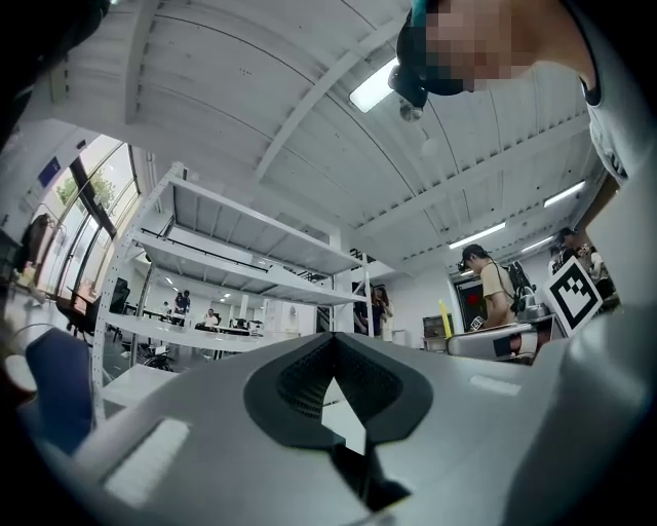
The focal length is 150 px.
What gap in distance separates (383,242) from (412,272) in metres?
1.946

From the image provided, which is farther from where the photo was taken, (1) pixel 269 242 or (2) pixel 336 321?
(2) pixel 336 321

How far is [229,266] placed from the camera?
0.745 meters

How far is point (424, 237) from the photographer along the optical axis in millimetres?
2985

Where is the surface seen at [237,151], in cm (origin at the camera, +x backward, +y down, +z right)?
(-136.8, -122.1, -103.2)

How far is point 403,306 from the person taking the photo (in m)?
4.438

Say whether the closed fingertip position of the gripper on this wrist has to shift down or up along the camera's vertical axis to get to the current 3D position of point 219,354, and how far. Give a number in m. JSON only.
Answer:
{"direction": "down", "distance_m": 1.511}

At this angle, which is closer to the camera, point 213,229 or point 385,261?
point 213,229

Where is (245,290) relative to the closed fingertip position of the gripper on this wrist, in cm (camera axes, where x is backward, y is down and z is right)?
(-113.3, 20.4, -74.2)

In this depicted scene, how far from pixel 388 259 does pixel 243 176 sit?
10.409 ft

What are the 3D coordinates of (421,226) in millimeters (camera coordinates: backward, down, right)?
(-2654, -648, 1722)

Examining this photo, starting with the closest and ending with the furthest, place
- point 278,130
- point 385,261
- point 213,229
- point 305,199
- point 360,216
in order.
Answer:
point 213,229 → point 278,130 → point 305,199 → point 360,216 → point 385,261

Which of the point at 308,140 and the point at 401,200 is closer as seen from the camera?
the point at 308,140

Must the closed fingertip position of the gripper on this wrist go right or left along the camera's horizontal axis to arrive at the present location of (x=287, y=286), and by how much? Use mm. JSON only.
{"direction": "left", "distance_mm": 277}

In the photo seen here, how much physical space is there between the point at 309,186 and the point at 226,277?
151.9cm

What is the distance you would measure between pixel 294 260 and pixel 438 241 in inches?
128.45

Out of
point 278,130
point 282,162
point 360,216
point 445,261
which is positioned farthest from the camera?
point 445,261

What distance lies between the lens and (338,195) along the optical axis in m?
2.049

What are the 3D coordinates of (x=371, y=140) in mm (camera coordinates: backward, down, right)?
(-1347, -1253, 424)

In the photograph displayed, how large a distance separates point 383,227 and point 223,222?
2.192 m

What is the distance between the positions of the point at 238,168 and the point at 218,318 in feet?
14.284

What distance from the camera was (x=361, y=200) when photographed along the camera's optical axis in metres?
2.134

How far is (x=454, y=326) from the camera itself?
3401mm

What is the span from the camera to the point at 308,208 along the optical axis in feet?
6.734

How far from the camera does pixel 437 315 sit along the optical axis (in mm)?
3736

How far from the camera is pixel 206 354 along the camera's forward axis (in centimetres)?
239.2

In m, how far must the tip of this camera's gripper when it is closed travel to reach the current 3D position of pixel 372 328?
1.477
